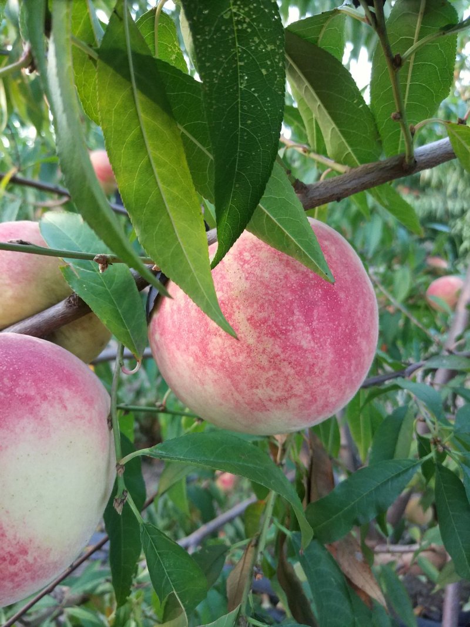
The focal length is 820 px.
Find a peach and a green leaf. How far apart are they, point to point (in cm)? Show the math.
Peach: at (274, 338), depth ~ 29.4 cm
Green leaf: at (153, 162), depth ~ 25.0 cm
Offset in the image plane ~ 6.7 cm
Depth offset = 29.4 - 25.0 = 4.4 cm
Total distance = sqrt(offset in the image plane**2 + depth offset**2) = sqrt(6.7**2 + 4.4**2) = 8.0 cm
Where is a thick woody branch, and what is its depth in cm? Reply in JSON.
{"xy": [373, 174], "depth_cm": 31.6}
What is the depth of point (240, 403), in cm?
30.4
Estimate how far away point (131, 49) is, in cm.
24.1
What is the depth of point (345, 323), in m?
0.302
